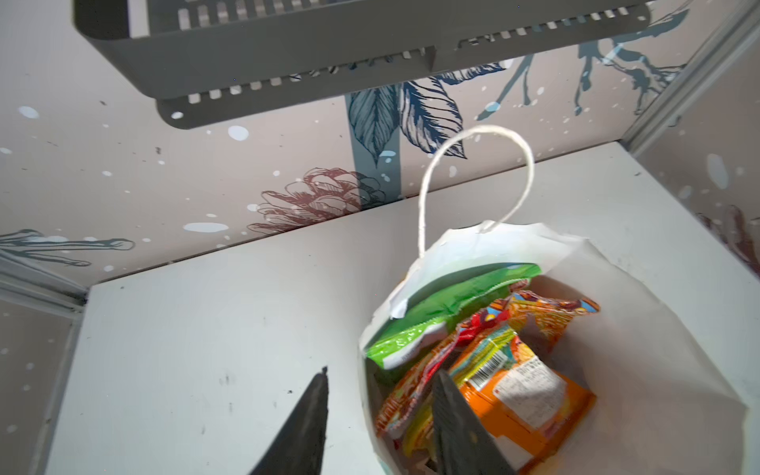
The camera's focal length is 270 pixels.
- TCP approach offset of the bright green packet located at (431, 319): 4.2 inches.
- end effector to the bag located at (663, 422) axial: 1.9 inches.
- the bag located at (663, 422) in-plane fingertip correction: Right by 8.0 inches, down by 4.4 inches.
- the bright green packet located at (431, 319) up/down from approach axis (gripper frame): Down by 2.9 inches.
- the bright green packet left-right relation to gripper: Right.
